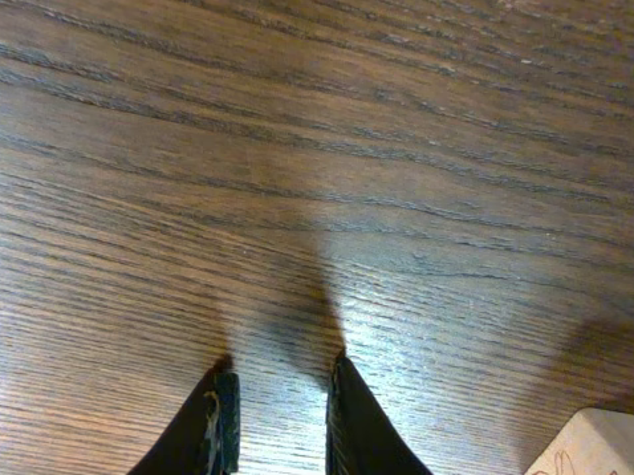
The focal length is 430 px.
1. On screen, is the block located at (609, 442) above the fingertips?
no
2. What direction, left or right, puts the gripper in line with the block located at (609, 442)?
right
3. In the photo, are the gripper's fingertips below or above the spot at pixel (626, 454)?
above
